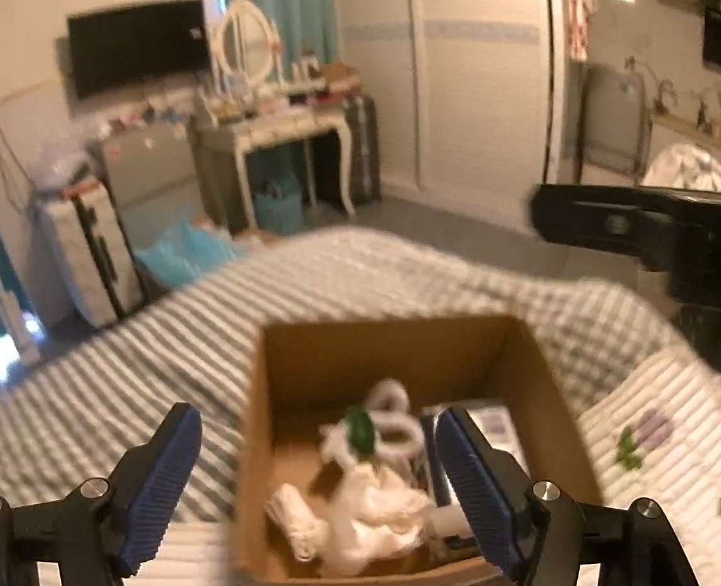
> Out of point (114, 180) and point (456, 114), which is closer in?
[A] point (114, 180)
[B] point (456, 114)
A
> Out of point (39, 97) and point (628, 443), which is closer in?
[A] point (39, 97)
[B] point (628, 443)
B
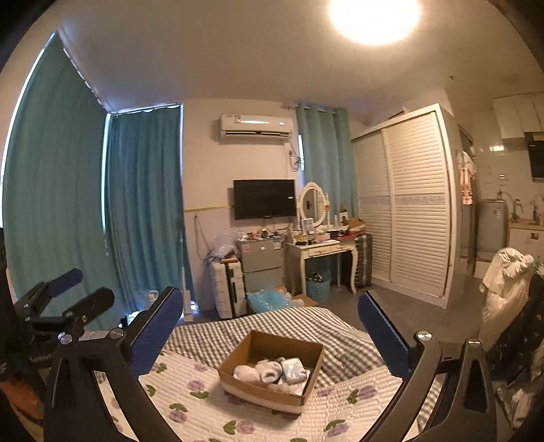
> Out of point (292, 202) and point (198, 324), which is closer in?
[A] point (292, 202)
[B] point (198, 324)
B
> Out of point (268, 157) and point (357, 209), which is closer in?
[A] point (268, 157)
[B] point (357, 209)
A
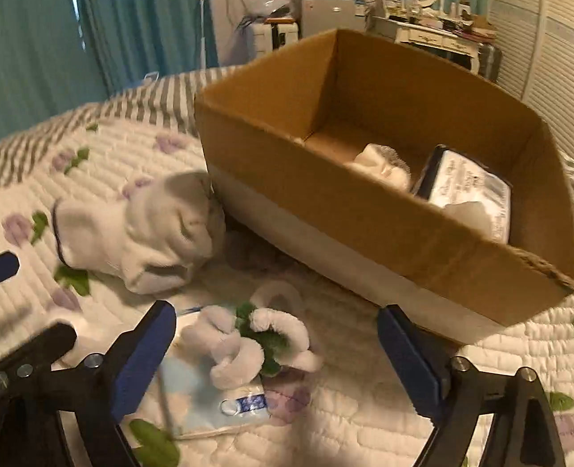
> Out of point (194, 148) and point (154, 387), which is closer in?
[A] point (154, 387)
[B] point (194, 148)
A
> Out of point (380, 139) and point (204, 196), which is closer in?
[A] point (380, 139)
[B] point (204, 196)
B
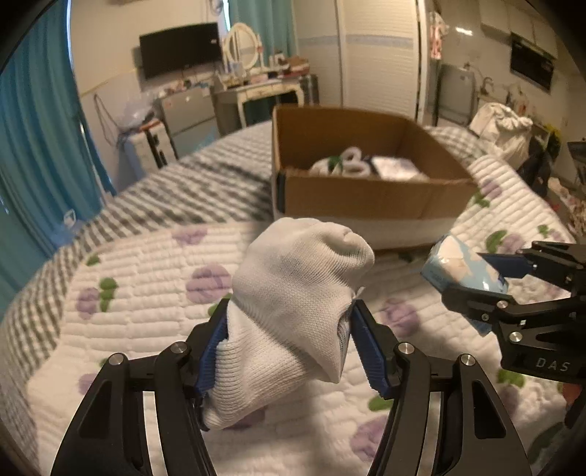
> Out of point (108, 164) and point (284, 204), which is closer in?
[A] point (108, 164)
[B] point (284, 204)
B
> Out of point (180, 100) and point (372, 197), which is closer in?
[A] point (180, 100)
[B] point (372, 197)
B
